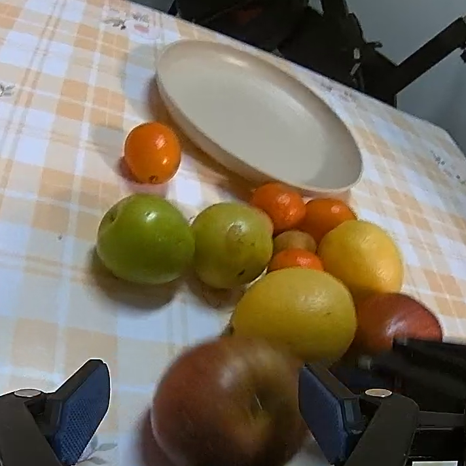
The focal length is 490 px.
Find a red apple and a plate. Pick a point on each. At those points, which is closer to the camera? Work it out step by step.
Red apple: pixel (225, 410), depth ≈ 16.2 cm
Plate: pixel (254, 118), depth ≈ 41.3 cm
Depths: 16.2 < 41.3
Closer to the camera: red apple
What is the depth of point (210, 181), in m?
0.337
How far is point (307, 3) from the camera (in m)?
1.258
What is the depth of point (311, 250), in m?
0.297
